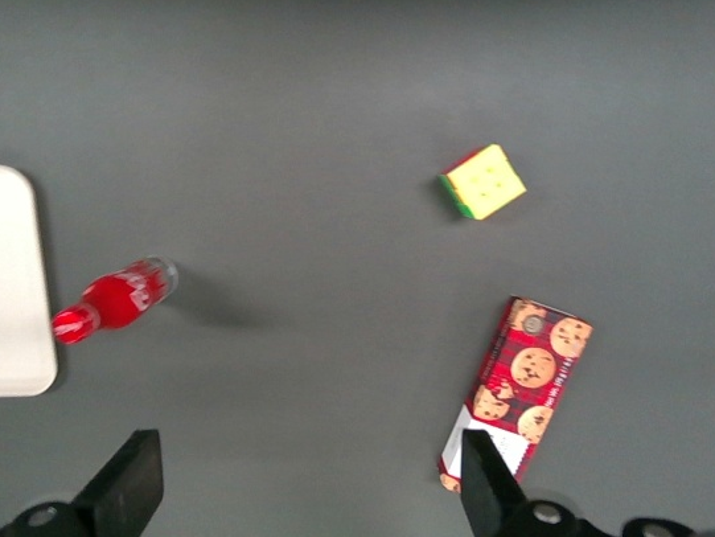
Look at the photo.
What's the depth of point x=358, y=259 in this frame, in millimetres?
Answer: 582
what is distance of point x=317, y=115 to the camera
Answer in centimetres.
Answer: 54.9
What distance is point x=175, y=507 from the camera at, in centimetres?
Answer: 63.6
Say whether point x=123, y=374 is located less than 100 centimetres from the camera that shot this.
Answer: Yes
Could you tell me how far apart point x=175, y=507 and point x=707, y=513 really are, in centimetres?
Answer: 67.8
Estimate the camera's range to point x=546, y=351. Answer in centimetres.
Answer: 56.8
